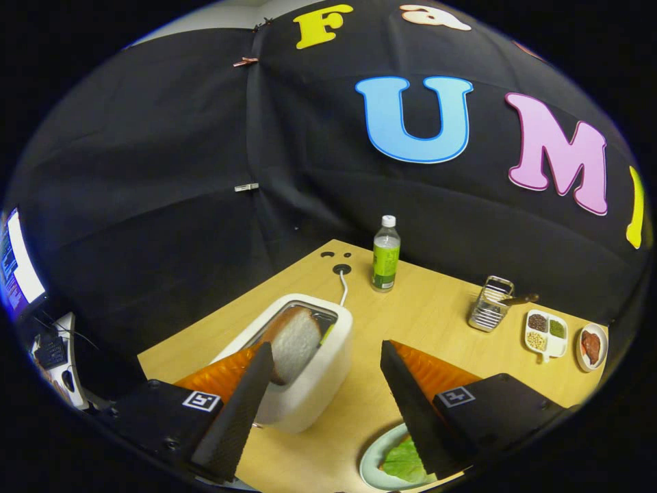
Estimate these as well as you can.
Operator: Find the depth of the spot at pixel (356, 381). Roughly is fine.
Robot: About 32 centimeters.
Operator: Now find how far the green-labelled bottle at (386, 255) is from the white toaster at (309, 370). Roughly is fine.
Robot: About 35 centimeters.
Operator: which is deeper the spot at pixel (246, 363) or the spot at pixel (441, 194)
Robot: The spot at pixel (441, 194).
Operator: What's the range from the camera to the white toaster at (309, 370)? Roughly is fine.
Robot: About 20 centimeters.
